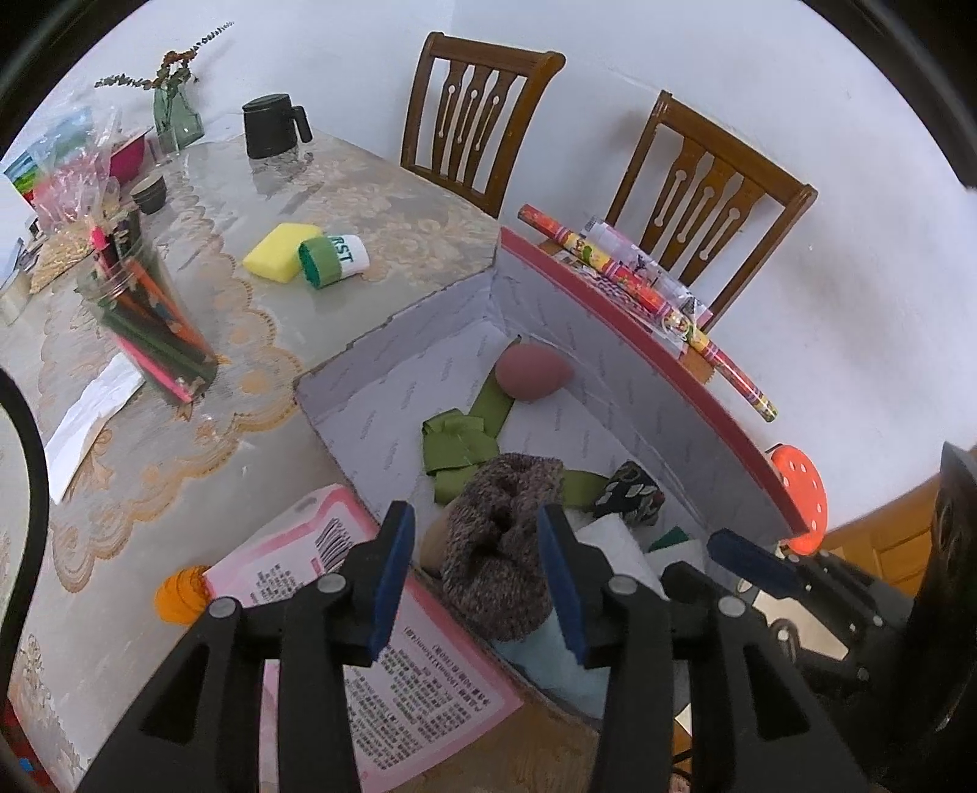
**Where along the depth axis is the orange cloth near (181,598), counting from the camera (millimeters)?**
Roughly 146mm

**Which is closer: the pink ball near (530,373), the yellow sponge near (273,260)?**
The pink ball

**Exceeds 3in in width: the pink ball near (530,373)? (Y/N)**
N

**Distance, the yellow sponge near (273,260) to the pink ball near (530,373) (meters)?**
Roughly 0.249m

